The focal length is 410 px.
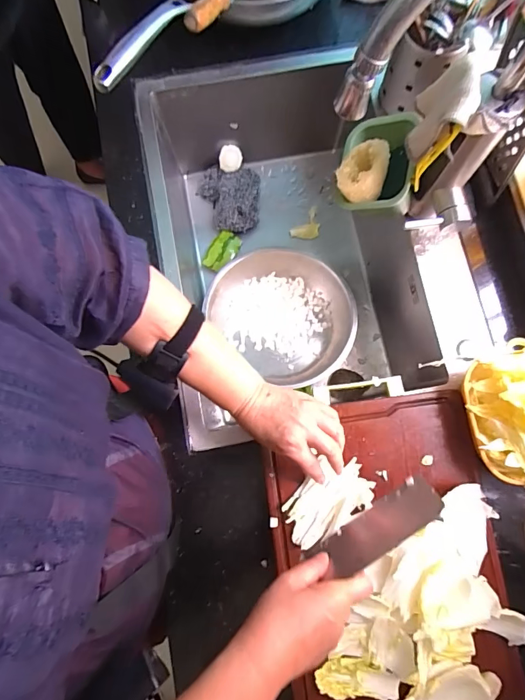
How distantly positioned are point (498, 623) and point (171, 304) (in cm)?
53.3

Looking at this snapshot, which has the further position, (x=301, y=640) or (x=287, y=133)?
(x=287, y=133)

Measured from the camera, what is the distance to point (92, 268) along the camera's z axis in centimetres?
34.7

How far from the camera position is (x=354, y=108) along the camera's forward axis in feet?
1.118

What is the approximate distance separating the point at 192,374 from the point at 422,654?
1.320ft

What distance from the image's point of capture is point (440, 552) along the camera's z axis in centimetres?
47.8

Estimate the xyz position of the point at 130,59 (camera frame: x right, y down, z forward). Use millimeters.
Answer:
(-170, -375, 539)

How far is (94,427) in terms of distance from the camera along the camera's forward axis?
29.5 cm

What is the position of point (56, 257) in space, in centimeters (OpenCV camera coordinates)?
(-15.5, -7.0, 31.4)

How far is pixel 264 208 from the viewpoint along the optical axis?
2.827 feet

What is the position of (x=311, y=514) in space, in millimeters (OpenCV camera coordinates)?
(61, 204, 506)

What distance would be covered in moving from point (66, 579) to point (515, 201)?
67.0cm

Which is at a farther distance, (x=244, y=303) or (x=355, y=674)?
(x=244, y=303)

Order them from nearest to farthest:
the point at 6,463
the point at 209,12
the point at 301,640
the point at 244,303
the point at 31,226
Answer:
the point at 6,463, the point at 31,226, the point at 301,640, the point at 209,12, the point at 244,303

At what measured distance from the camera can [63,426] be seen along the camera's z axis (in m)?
0.259

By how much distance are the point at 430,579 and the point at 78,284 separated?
488mm

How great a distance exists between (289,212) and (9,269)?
67.1 centimetres

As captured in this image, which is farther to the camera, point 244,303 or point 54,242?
point 244,303

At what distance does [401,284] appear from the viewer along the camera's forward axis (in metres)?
0.794

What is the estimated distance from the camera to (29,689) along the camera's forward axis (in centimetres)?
20.8

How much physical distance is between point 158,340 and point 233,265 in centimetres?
38.8

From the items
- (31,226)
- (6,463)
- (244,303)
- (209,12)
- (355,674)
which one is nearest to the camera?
(6,463)

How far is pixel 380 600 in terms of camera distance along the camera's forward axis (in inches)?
18.81
